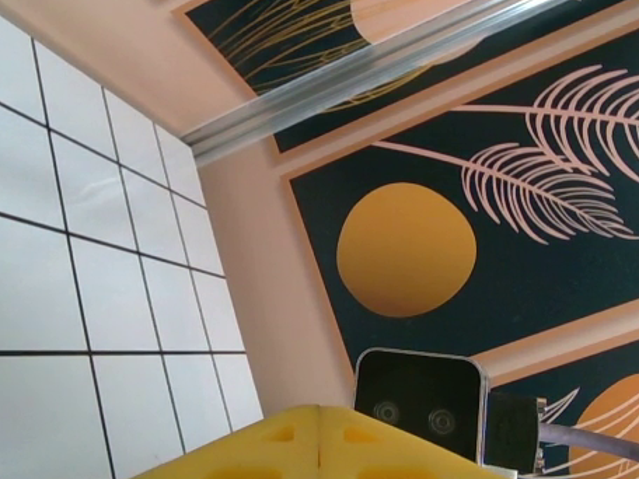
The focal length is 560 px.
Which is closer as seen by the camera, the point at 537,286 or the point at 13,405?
the point at 13,405

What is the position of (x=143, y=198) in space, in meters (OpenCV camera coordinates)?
(-0.188, -0.044, 0.587)

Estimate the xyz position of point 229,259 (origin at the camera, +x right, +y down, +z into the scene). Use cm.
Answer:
(-12.2, 2.7, 74.4)

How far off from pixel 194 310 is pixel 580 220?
0.47 m

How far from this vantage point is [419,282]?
0.71 meters

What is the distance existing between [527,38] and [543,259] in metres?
0.30

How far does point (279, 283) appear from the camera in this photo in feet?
2.49

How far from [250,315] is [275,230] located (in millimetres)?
127

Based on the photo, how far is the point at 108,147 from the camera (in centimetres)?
55.8

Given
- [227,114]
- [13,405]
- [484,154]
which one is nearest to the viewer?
[13,405]

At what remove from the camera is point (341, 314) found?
731 millimetres

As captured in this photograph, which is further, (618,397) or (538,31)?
(538,31)

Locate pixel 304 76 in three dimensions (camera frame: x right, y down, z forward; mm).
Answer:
(-21, -228, 769)

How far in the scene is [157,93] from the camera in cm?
68.8

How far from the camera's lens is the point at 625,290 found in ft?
2.11

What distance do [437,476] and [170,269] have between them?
0.55m

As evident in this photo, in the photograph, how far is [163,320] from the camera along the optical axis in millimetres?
534

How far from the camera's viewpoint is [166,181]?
656 millimetres

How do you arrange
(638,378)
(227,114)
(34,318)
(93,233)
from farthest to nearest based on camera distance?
(227,114), (638,378), (93,233), (34,318)

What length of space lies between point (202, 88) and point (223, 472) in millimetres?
706

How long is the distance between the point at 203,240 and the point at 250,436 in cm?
63.7

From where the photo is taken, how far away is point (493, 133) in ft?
2.37

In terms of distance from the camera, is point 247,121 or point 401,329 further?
point 247,121
